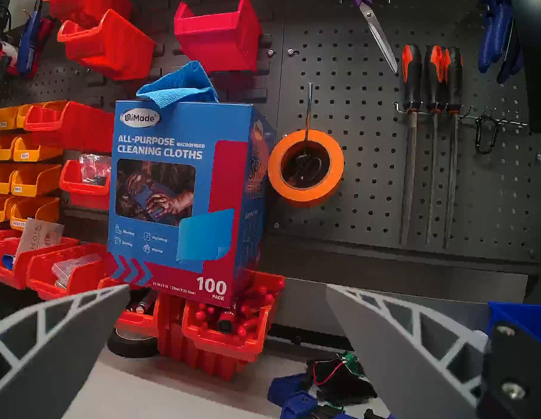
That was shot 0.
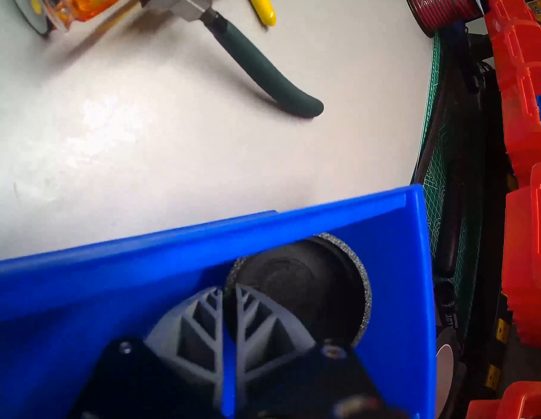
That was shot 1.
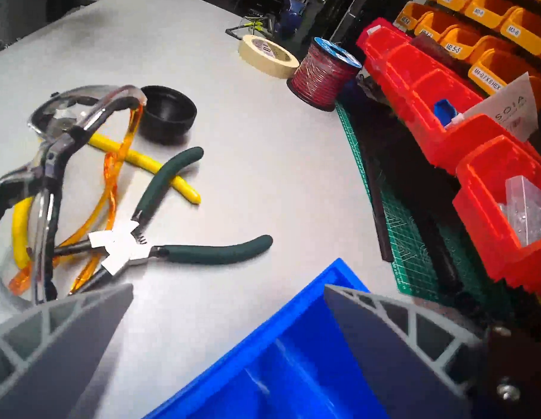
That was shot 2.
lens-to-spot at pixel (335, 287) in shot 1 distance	146 millimetres
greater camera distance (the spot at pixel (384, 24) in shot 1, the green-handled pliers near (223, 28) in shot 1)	The spot at pixel (384, 24) in shot 1
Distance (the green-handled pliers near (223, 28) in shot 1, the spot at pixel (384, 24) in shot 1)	257 millimetres
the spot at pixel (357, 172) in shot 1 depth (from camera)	225 millimetres
